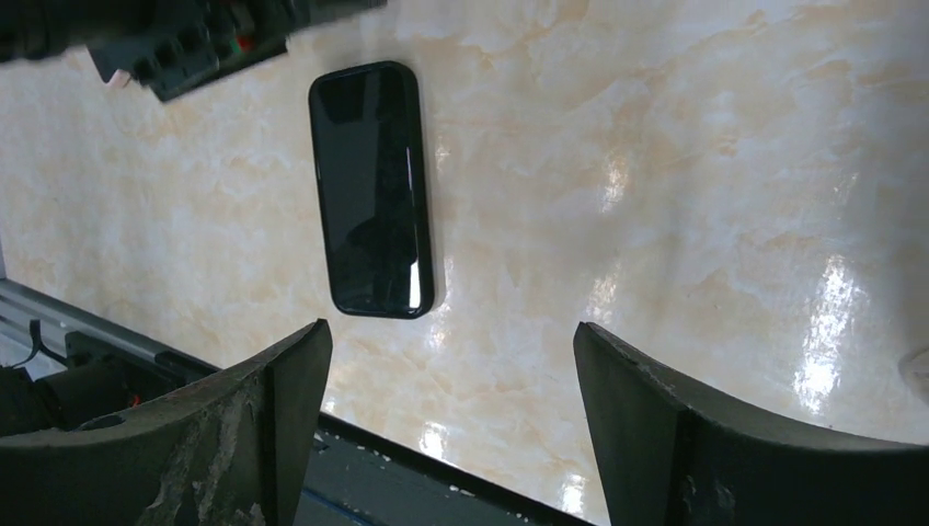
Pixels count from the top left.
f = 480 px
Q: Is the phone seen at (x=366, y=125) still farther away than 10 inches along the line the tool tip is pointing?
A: no
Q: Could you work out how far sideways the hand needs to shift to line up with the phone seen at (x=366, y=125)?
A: Maybe 5.4 centimeters left.
